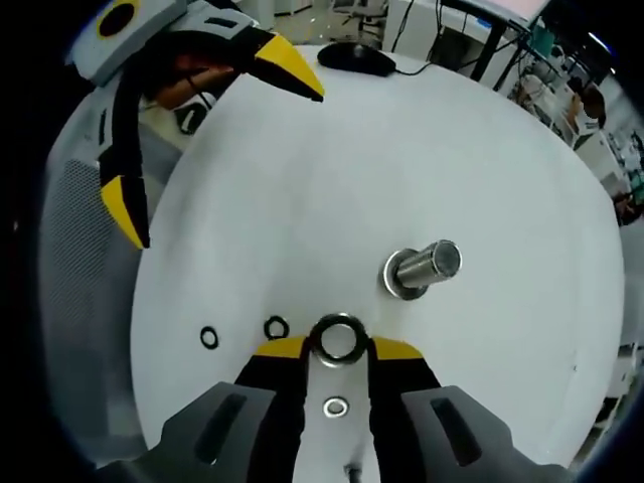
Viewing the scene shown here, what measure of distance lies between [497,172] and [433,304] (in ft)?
0.566

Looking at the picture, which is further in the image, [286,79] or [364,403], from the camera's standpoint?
[364,403]

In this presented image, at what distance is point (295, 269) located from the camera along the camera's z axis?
0.495 ft

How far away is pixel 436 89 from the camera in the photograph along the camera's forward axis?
0.213 meters

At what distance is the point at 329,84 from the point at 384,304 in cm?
25.4

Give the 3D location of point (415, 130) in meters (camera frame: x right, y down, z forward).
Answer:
(0.088, -0.121, 0.186)

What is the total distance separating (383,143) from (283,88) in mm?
115

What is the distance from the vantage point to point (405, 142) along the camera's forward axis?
18.1 centimetres

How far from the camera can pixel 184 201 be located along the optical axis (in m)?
0.168

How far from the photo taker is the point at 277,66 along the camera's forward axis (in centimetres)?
7.8

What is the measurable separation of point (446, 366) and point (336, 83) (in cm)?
32.0

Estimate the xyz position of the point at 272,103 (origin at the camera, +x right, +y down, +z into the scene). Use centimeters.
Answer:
(-6.7, -16.5, 20.0)

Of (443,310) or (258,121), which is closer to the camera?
(443,310)

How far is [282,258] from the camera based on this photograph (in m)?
0.153

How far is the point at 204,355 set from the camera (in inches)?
5.22

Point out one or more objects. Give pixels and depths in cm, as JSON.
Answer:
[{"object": "large washer", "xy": [337, 339], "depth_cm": 13.8}]

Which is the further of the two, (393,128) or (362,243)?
(393,128)

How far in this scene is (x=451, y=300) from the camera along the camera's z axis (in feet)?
0.470
